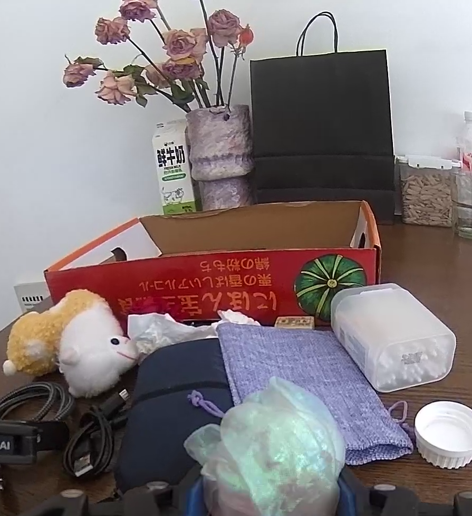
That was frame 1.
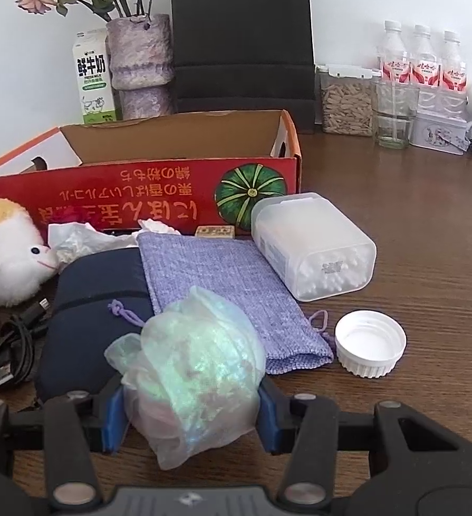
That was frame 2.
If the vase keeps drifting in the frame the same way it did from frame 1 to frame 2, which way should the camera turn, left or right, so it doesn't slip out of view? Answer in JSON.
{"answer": "left"}
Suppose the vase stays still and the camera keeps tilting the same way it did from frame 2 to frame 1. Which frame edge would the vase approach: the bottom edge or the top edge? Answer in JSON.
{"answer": "the bottom edge"}
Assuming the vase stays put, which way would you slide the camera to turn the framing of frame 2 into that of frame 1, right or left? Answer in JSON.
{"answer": "left"}
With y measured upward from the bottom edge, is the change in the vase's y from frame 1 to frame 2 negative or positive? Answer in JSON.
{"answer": "positive"}
